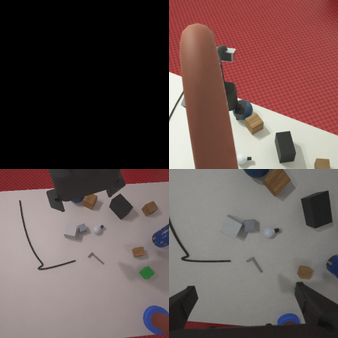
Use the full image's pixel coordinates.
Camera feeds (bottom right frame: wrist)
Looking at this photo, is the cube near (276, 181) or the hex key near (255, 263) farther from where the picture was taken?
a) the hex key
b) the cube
a) the hex key
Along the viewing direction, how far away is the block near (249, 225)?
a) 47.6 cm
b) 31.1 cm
b) 31.1 cm
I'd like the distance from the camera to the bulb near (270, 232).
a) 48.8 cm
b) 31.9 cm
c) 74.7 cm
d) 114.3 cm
b) 31.9 cm
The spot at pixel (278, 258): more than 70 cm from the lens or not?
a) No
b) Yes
a) No
